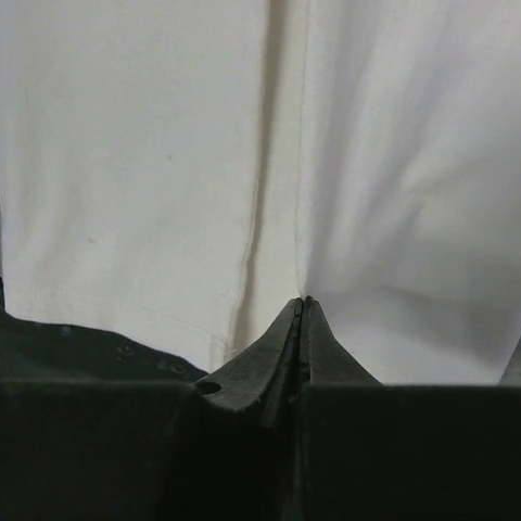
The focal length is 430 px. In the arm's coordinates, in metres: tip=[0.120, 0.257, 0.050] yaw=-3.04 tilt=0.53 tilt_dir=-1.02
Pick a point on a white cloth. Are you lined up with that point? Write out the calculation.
White cloth: pixel (434, 130)
Spot straight below the gripper: (326, 273)
Offset right in the image ≈ 0.038 m
Offset up in the image ≈ 0.056 m
Image right, in the arm's axes = (cos(yaw), sin(yaw)) = (cos(-3.04), sin(-3.04)) = (-0.995, -0.101)
Image up, in the arm's axes = (-sin(yaw), cos(yaw)) = (0.101, -0.995)
Move = offset right · image right + offset up · image up = 0.038 · (-0.995, -0.101) + 0.056 · (0.101, -0.995) = (-0.032, -0.060) m
Target = tip + move = (0.120, 0.257) + (-0.032, -0.060) = (0.088, 0.197) m
Distance to move = √((-0.032)² + (-0.060)²) = 0.068 m
Lined up (within 0.02 m)? 0.068 ≥ 0.02, so no
